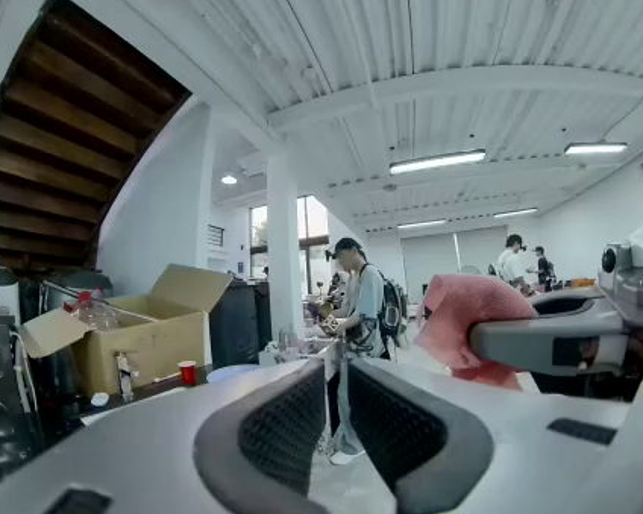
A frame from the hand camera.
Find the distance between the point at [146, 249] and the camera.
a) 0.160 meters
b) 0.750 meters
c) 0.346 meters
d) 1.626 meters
d) 1.626 meters
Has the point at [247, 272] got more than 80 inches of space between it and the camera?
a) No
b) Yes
b) Yes
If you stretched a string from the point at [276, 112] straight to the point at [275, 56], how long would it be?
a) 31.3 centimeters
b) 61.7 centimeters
b) 61.7 centimeters
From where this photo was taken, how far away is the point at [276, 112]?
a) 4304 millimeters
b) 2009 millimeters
b) 2009 millimeters
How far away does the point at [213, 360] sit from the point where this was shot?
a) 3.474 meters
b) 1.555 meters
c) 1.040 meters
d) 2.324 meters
b) 1.555 meters
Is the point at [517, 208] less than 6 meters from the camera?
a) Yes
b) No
a) Yes
